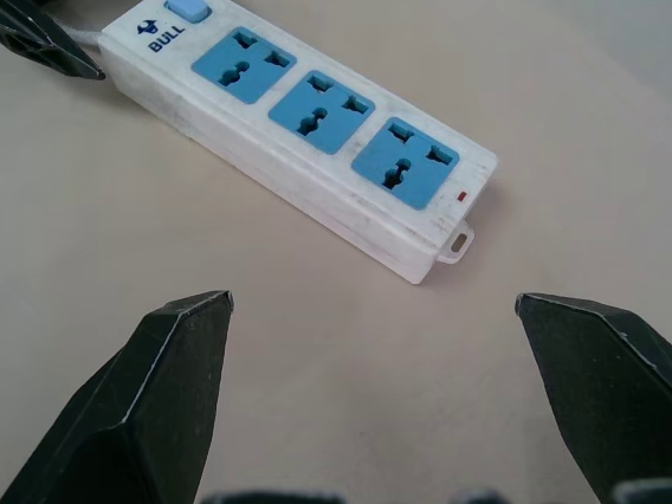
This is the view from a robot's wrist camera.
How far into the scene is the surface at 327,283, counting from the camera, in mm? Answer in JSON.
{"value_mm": 207}
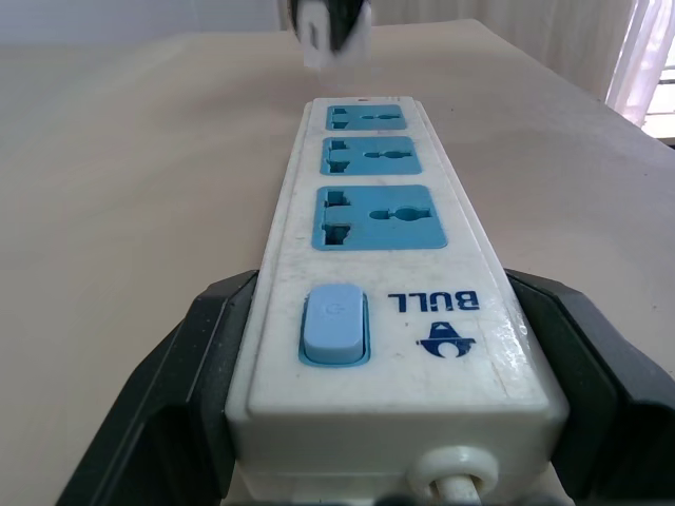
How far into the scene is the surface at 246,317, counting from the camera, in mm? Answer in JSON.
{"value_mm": 83}
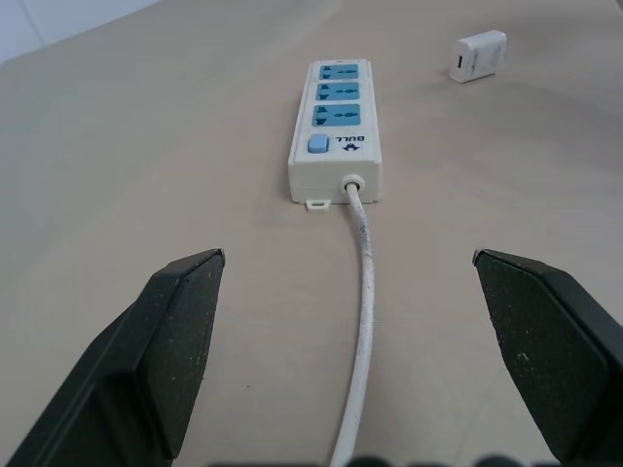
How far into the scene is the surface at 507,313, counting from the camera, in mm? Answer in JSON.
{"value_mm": 87}
